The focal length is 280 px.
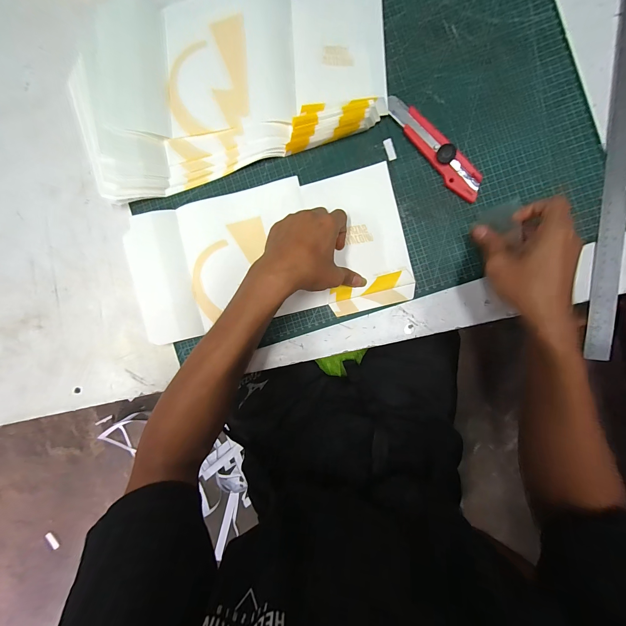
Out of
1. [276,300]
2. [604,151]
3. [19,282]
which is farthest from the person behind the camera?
[19,282]

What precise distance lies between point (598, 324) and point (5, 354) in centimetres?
82.6

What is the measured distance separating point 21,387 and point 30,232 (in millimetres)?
231

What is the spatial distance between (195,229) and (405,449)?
0.437m

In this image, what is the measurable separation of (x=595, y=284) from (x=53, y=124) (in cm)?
75.9

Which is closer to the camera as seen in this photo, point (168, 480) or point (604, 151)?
point (168, 480)

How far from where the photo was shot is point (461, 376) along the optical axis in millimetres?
1032

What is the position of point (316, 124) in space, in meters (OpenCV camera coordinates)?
(0.005, -0.232, 0.345)

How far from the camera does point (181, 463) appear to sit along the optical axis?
294mm

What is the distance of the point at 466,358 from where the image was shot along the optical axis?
1012 mm

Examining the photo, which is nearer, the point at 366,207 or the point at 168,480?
the point at 168,480

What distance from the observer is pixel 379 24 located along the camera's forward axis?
0.357 m

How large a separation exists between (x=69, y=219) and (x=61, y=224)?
1.4cm

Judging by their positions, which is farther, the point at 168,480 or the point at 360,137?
the point at 360,137

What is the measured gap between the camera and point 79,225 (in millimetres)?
398

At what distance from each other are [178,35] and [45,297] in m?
0.405

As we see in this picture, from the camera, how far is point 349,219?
364 millimetres

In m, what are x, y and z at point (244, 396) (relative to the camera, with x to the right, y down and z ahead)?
(-0.116, 0.141, 0.475)

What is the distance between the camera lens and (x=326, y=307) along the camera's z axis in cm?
37.0

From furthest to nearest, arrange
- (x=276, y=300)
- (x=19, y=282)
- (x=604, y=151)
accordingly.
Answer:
1. (x=19, y=282)
2. (x=604, y=151)
3. (x=276, y=300)

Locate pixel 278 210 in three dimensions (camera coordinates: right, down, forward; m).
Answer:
(-0.045, -0.136, 0.372)

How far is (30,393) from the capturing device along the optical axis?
42.2 cm

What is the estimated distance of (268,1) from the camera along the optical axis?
357 mm
